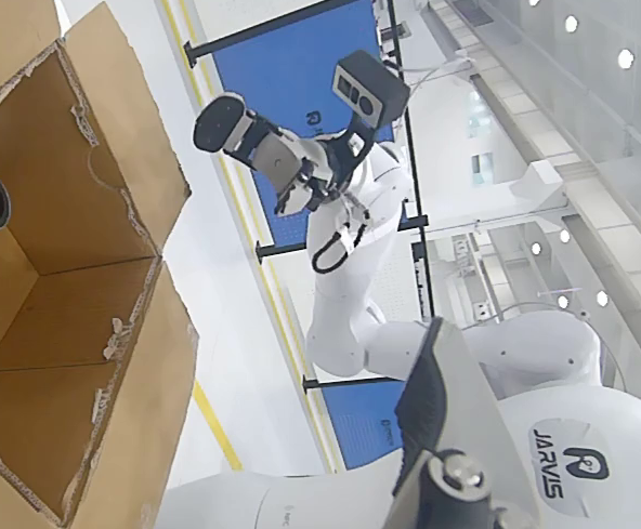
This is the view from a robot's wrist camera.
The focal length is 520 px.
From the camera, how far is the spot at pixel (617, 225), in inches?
250.5 inches.
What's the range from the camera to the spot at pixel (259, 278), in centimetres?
380.8 centimetres.
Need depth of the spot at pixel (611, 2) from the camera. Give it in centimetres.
594.0 centimetres.
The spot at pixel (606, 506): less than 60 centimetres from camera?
Yes.
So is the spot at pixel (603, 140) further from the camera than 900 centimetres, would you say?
No.
